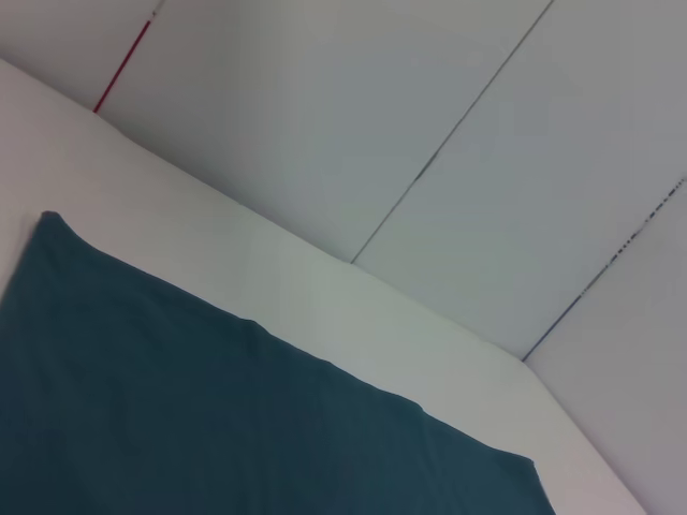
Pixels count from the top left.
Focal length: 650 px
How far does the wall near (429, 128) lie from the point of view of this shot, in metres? 0.881
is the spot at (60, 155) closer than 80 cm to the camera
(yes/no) Yes
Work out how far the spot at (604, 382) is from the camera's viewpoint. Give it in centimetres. 98.9
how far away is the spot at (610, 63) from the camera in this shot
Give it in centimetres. 90.0
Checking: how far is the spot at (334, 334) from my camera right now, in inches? 26.4
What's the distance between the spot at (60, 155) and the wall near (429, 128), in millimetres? 474
